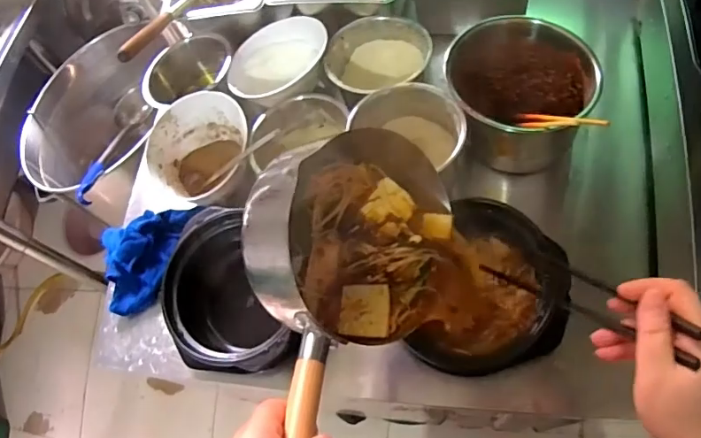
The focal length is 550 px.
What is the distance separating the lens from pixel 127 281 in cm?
70.2

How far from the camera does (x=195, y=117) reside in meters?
0.73

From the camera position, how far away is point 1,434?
5.562 ft

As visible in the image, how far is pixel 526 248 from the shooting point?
0.56 metres

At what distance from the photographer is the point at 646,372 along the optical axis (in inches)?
11.12

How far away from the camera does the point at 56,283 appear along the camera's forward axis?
183.5 cm

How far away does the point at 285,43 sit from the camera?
78.2cm

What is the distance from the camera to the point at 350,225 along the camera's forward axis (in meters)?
0.51
